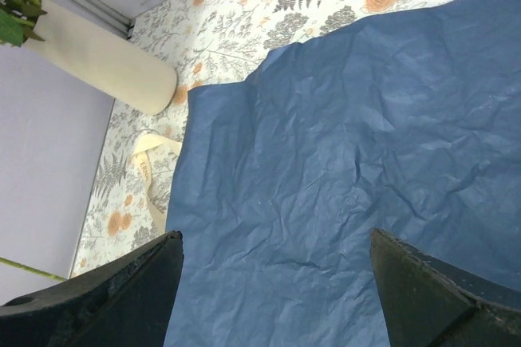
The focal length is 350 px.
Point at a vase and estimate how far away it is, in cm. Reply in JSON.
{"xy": [87, 51], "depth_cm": 49.2}
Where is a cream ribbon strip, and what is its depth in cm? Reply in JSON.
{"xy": [151, 141], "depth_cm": 59.6}
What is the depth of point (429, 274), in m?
0.091
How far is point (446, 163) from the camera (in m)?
0.307
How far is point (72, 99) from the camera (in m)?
0.774
